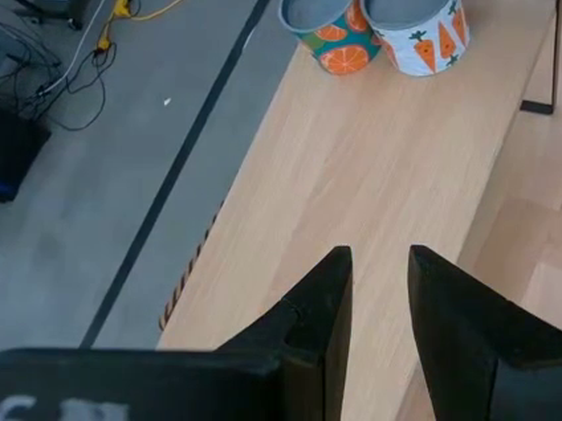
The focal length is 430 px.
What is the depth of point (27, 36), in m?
2.753
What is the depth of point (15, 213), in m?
2.325
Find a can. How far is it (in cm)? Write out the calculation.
Position in the image: (411, 5)
Edge pixels: (368, 22), (461, 2)
Apparent size = √((461 - 368)² + (22 - 2)²) = 95 px
True size ≈ 5.9 cm
Distance from the camera = focal length · true size / apparent size = 430 · 5.9 / 95 = 26.7 cm
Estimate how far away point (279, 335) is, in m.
0.062
